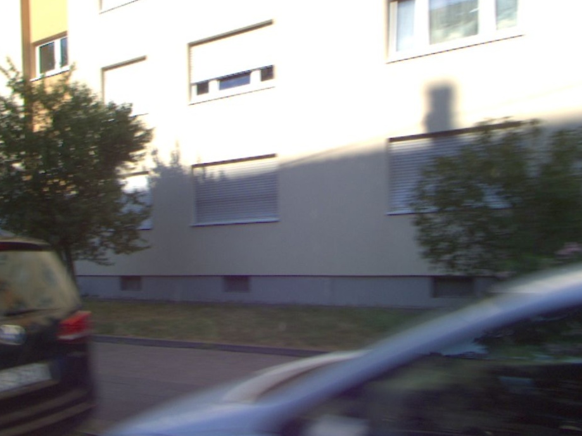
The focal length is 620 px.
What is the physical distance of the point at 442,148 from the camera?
11.6 m

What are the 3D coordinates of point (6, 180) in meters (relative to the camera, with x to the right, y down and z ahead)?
(-5.46, -0.70, 11.73)

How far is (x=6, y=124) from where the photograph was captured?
1111 cm

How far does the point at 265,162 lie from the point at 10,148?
5.22m

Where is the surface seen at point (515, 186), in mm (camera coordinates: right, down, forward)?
(3178, -418, 9042)

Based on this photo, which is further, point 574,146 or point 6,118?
point 6,118

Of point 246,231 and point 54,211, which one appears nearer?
point 54,211

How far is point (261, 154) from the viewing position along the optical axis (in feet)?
44.6

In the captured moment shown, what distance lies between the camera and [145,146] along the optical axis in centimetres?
1280

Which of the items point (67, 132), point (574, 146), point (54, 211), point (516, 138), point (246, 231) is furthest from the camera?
point (246, 231)

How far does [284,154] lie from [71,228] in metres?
4.63

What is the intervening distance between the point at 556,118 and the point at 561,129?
0.19 metres

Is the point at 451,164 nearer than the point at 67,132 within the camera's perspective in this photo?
Yes

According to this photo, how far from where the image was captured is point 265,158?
1371 centimetres

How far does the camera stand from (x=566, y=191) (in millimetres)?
8304

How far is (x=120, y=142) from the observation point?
12.1 meters

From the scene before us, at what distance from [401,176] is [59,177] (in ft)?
21.2

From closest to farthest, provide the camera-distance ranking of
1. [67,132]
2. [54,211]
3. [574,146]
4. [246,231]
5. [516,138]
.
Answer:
[516,138], [574,146], [67,132], [54,211], [246,231]

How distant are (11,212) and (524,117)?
928cm

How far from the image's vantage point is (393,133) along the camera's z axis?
12.0m

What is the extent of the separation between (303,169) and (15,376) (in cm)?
975

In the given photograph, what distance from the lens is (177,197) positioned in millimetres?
14962

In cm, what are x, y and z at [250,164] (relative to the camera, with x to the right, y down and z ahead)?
(-92, -112, 1394)
